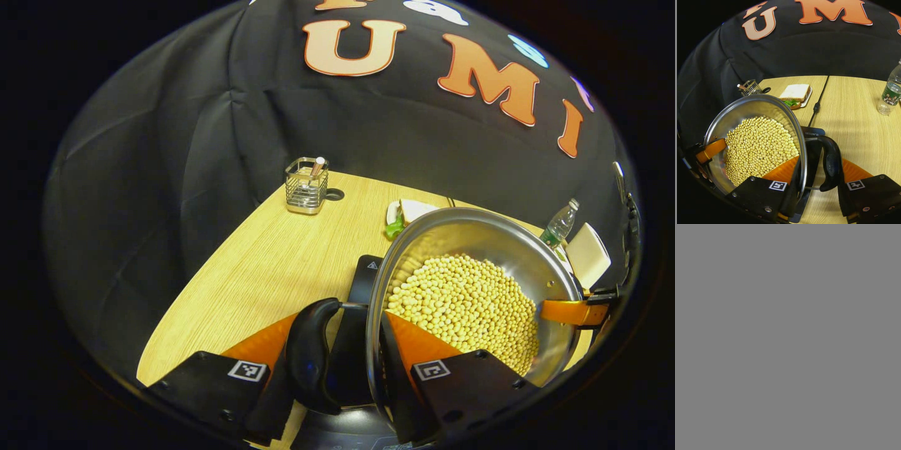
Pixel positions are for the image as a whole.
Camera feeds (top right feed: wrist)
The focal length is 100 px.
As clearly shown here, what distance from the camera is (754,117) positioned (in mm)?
248

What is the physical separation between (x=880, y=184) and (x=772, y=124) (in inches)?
8.57

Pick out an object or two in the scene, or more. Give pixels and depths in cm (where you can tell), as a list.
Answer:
- pot (746, 107): 23.4 cm
- cooktop (812, 146)
- beans (757, 149)
- wooden table (864, 140)
- water bottle (894, 88)
- sandwich plate (796, 94)

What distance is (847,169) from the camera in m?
0.081

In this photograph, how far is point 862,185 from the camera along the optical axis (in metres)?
0.044

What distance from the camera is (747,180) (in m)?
0.069

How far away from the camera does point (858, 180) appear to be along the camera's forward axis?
0.170 ft

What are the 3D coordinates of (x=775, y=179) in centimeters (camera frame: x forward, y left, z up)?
(8.0, 1.9, -7.4)

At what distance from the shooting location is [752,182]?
6.8cm

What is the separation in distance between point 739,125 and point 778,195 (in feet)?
0.772

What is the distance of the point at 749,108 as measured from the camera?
0.236m

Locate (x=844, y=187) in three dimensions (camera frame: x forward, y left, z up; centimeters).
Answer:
(5.2, -4.1, -7.0)

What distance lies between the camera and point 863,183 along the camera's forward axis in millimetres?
46

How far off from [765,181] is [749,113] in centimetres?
20.1
